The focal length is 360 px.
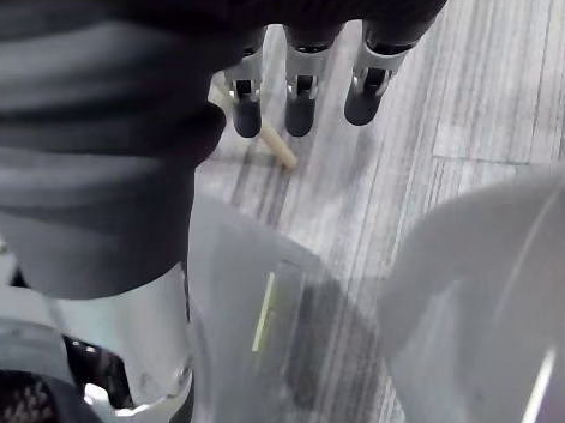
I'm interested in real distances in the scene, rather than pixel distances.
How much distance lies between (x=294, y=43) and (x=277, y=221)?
0.462m

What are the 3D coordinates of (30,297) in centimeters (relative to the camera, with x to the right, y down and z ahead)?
(-14.1, 4.9, 19.4)

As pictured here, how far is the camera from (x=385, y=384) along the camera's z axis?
0.482 m

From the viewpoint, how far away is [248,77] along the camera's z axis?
13.8cm

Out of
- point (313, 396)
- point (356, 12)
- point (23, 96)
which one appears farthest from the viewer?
point (313, 396)

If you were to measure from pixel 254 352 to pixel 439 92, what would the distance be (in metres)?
0.473

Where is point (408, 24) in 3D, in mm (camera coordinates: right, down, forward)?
(31, -47, 91)

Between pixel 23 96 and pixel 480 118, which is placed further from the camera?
pixel 480 118

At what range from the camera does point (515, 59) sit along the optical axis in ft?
1.789

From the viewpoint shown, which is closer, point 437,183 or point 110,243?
point 110,243

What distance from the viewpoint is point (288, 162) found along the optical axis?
0.607 m

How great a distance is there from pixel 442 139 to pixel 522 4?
24.2 centimetres

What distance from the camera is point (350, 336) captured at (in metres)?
0.511

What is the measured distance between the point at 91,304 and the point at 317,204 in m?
0.523

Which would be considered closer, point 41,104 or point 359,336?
point 41,104

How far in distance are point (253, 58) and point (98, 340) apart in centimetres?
10.1

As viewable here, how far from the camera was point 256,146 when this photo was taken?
641 mm

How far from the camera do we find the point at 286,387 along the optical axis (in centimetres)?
51.8

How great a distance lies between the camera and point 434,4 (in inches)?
3.29

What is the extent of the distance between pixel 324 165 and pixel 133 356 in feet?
1.771

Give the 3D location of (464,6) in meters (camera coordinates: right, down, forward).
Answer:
(0.288, -0.326, 0.588)

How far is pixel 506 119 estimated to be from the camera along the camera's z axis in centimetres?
53.0

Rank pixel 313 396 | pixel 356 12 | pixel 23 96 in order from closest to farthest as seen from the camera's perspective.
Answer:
pixel 23 96, pixel 356 12, pixel 313 396
